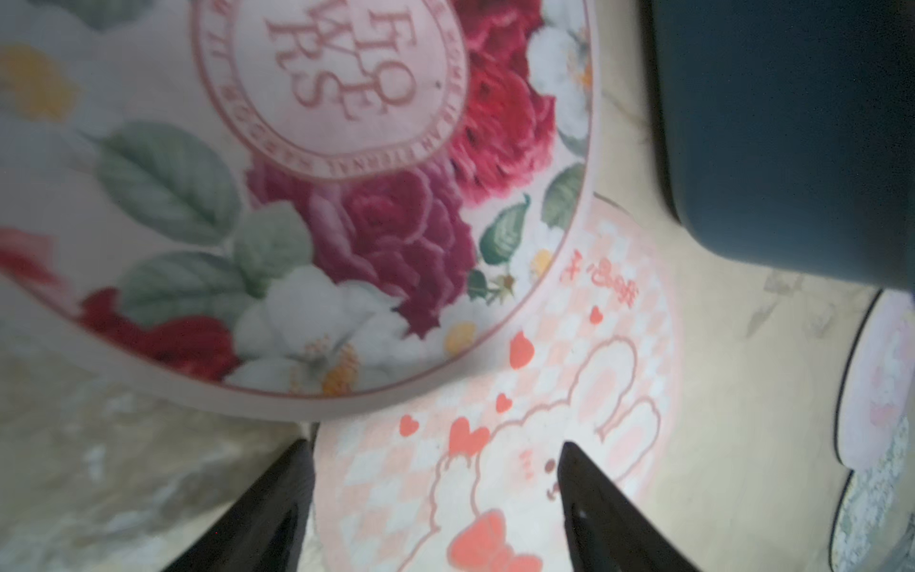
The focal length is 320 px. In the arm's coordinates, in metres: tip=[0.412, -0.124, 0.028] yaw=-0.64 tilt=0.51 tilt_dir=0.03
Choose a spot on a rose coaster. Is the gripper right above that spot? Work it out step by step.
Rose coaster: at (296, 199)
Where the gripper would land: (437, 440)
Gap right in the image ~ -0.036 m
Gap up in the image ~ 0.072 m
Image right, in the arm's axes = (cos(yaw), sin(yaw)) = (cos(-0.64), sin(-0.64)) = (0.802, -0.597)
Image up, in the arm's axes = (-sin(yaw), cos(yaw)) = (0.597, 0.802)
Move = gap right * image right + gap up * image up = -0.036 * (0.802, -0.597) + 0.072 * (0.597, 0.802) = (0.014, 0.079) m
Target = tip + move = (0.412, -0.124) + (0.014, 0.079) = (0.426, -0.045) m
Length of the move = sqrt(0.014**2 + 0.079**2) = 0.080 m
Lined up (within 0.02 m)? 0.080 >= 0.02, so no
